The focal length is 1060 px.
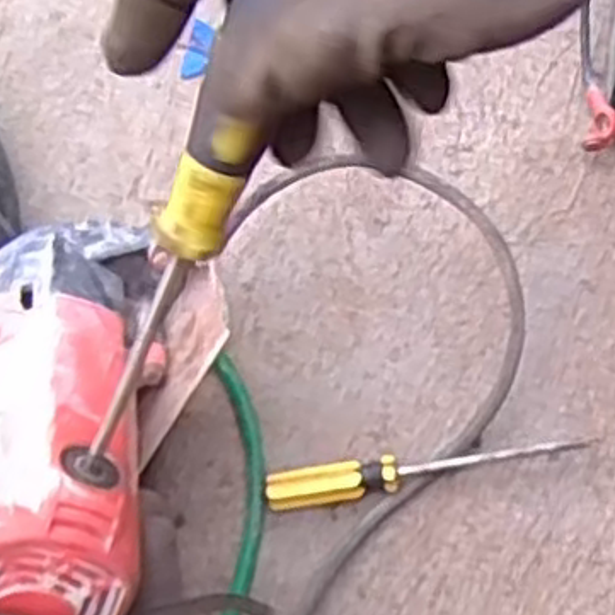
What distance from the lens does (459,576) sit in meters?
0.525

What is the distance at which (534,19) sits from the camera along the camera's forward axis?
25.0 cm

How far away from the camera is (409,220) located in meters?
0.585

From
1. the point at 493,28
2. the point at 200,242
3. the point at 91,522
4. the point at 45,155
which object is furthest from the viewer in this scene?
the point at 45,155

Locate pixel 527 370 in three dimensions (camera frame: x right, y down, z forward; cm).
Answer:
(11.4, 3.2, 55.0)

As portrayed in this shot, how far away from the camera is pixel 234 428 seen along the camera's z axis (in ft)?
1.851

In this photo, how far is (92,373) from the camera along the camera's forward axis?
419mm

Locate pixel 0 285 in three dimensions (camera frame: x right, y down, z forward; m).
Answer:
(-0.135, -0.010, 0.472)

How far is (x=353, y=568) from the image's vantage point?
535mm

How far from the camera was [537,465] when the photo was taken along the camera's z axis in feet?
1.755

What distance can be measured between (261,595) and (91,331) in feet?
0.563

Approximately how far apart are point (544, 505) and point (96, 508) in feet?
0.821

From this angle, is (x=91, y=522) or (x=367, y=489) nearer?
(x=91, y=522)

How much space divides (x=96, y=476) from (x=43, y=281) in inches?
4.88

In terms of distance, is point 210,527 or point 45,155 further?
point 45,155

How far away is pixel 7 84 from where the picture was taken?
0.642 meters

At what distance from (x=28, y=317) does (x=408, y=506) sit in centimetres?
21.2

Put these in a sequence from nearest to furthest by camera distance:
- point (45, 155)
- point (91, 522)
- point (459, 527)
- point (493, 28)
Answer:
point (493, 28)
point (91, 522)
point (459, 527)
point (45, 155)

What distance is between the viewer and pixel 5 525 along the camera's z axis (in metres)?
0.357

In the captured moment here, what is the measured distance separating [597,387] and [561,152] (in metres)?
0.132

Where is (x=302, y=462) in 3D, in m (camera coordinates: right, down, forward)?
(-0.002, 0.078, 0.549)

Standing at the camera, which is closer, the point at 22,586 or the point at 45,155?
the point at 22,586

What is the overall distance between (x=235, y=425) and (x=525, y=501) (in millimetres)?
153
